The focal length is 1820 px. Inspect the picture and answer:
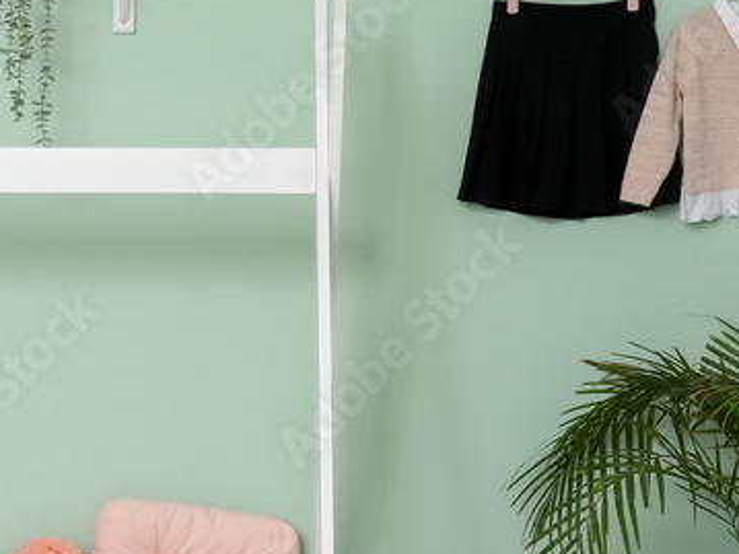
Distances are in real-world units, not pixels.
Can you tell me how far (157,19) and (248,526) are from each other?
104 centimetres

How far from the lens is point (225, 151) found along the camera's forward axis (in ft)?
10.2

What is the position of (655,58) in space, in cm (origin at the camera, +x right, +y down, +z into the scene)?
(56, -43, 375)

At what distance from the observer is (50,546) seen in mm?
3588

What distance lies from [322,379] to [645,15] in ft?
3.96

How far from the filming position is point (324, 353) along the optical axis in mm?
3020

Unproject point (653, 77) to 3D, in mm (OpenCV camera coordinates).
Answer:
(557, -392, 3739)

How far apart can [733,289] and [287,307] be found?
0.91 m

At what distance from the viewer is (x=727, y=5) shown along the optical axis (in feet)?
12.3

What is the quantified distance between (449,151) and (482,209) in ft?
0.44

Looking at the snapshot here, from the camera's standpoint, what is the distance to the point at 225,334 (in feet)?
12.2

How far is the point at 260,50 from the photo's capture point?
3718 mm

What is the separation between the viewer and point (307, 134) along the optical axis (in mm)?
3720

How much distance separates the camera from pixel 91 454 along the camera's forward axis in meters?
3.71

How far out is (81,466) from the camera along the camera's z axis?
12.2ft

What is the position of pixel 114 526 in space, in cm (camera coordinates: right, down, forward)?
(-52, 50, 364)

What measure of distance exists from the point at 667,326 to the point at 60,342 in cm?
124
